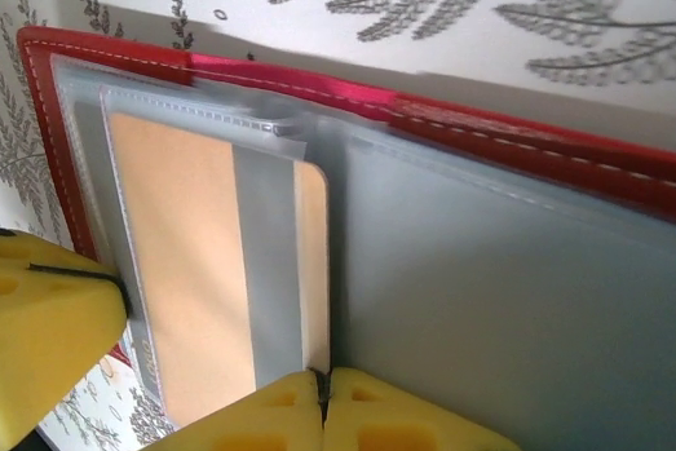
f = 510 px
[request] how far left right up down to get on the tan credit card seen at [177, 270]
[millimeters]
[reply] Left 31 mm and up 12 mm
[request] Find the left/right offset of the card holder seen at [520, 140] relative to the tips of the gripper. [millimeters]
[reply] Right 24 mm
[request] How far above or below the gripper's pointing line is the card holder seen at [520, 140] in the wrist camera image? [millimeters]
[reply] Up 53 mm
